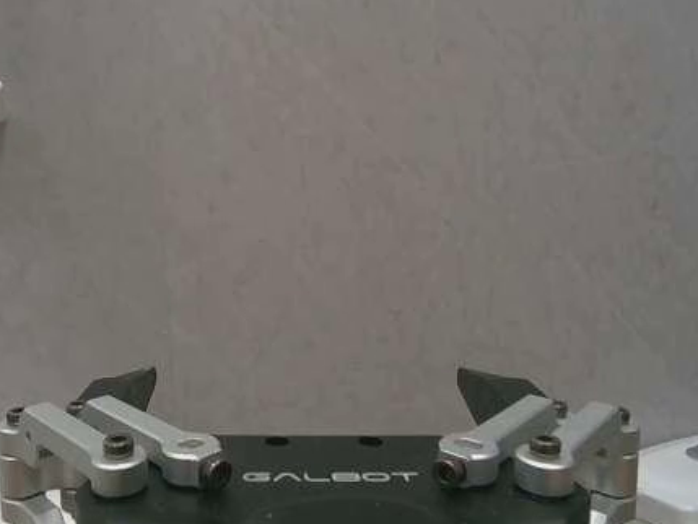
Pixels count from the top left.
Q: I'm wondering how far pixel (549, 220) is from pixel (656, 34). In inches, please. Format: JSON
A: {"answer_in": 15.7}
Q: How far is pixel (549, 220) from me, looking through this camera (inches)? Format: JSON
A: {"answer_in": 39.2}
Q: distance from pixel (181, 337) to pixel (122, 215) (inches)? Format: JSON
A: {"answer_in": 6.3}
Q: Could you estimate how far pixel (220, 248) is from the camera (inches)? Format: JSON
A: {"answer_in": 30.0}
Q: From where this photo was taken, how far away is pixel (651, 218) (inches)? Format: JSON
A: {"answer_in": 42.9}
